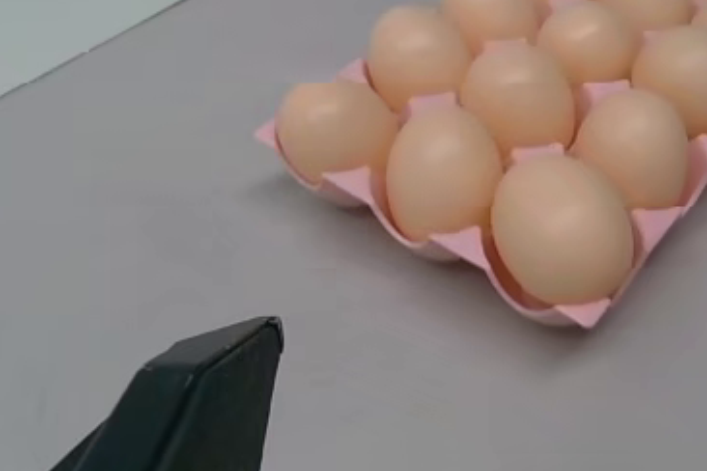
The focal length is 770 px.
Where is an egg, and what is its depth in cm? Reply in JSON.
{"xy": [561, 222], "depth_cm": 21.3}
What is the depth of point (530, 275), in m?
0.215
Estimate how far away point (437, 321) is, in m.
0.239
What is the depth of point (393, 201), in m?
0.233
